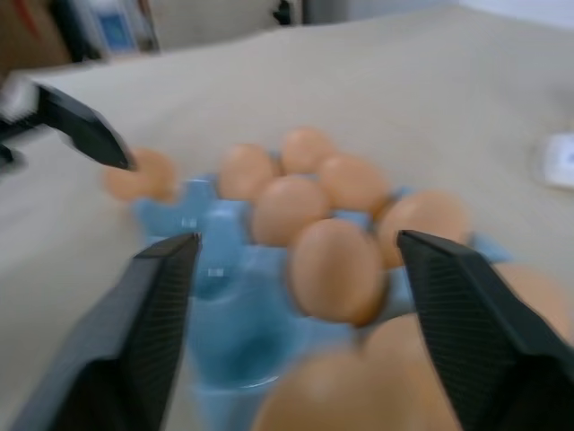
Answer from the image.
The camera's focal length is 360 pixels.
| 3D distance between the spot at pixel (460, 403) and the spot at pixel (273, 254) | 10.3 cm |
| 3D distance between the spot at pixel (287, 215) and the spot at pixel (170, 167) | 12.2 cm |
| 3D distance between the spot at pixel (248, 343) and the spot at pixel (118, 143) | 12.7 cm |
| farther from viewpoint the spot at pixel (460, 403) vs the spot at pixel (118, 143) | the spot at pixel (118, 143) |
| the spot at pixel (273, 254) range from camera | 16.4 cm |
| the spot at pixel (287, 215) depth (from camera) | 18.6 cm |
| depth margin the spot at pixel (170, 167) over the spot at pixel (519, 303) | 20.0 cm |
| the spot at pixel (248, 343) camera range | 14.9 cm |
